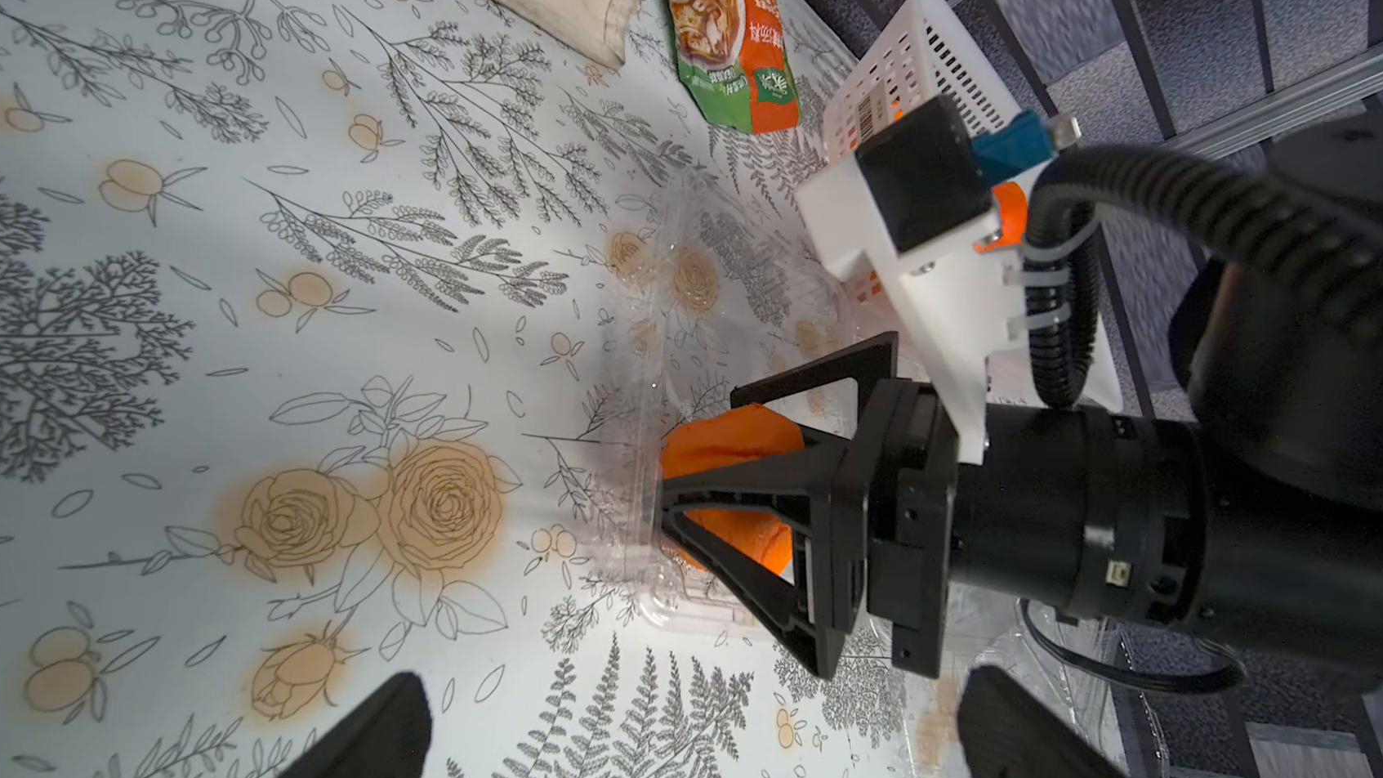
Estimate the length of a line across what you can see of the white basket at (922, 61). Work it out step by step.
Real size: about 13.8 cm
Opposite edges: (824, 144), (971, 36)
Size in pixels = sqrt((971 - 824)^2 + (144 - 36)^2) = 182 px
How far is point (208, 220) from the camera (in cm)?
16.1
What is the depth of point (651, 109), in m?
0.316
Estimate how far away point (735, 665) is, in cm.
25.7
